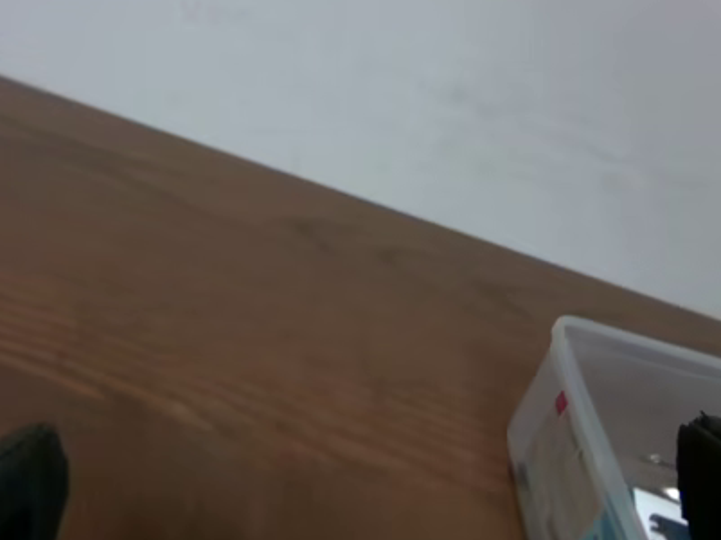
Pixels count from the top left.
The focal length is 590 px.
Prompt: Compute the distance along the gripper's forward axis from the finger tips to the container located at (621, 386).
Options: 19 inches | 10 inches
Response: 10 inches

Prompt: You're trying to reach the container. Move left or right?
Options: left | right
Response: right

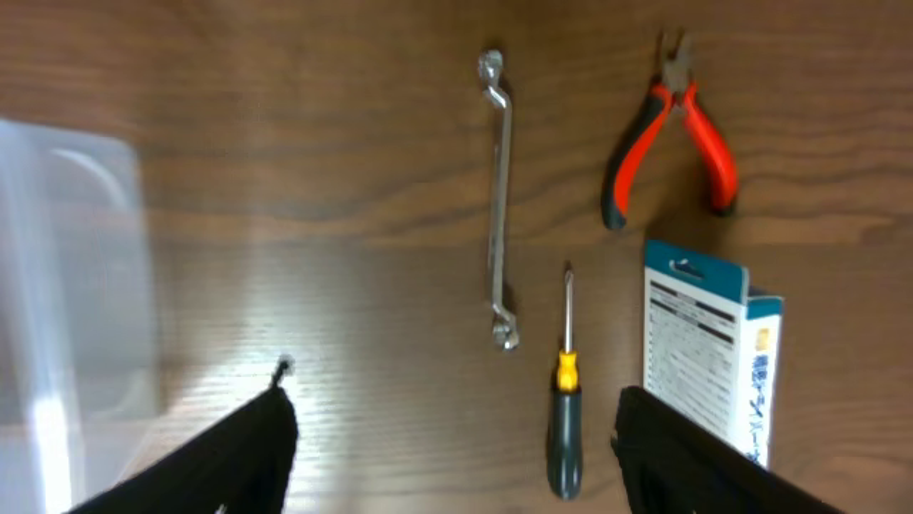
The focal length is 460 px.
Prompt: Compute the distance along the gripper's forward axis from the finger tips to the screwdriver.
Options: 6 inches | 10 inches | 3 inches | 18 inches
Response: 6 inches

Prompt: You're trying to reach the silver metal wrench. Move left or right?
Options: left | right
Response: right

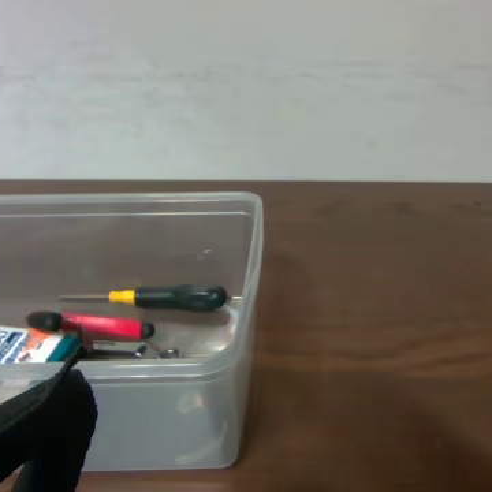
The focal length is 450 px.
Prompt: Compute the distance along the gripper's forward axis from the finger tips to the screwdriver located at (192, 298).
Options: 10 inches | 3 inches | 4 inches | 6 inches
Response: 10 inches

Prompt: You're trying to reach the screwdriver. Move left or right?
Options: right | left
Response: left

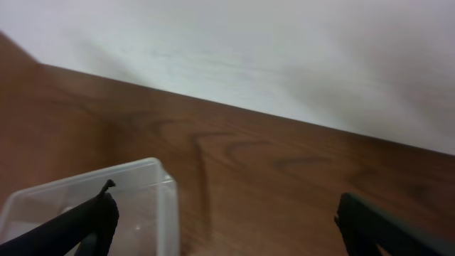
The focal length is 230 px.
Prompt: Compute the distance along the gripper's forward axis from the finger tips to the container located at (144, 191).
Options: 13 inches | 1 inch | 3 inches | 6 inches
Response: 13 inches

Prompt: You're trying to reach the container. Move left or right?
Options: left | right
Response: left

